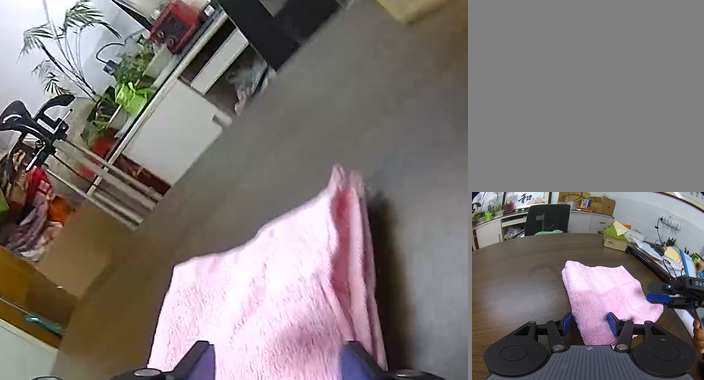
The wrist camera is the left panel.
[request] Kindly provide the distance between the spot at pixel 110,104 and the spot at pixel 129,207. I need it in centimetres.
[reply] ~45.9 centimetres
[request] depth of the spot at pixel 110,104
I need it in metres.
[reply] ~1.949 metres
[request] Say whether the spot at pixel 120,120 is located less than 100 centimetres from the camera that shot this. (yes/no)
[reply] no
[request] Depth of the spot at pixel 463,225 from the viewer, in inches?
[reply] ~5.2 inches
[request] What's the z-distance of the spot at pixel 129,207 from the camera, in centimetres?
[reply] ~200.5 centimetres
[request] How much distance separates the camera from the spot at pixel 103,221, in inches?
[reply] ~80.3 inches
